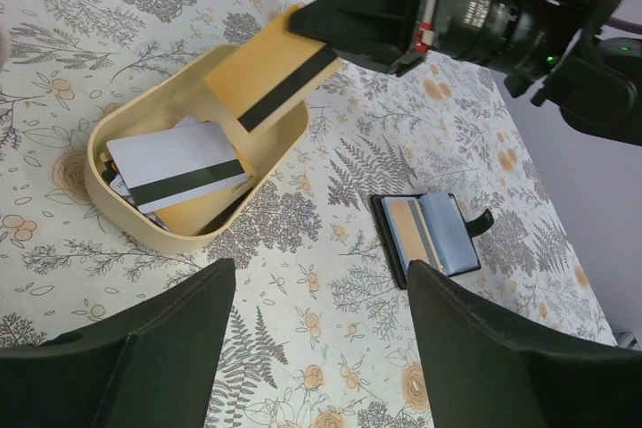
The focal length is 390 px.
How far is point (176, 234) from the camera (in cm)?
23.3
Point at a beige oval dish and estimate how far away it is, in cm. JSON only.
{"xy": [179, 98], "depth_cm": 30.9}
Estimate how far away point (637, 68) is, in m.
0.250
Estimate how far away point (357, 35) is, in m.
0.265
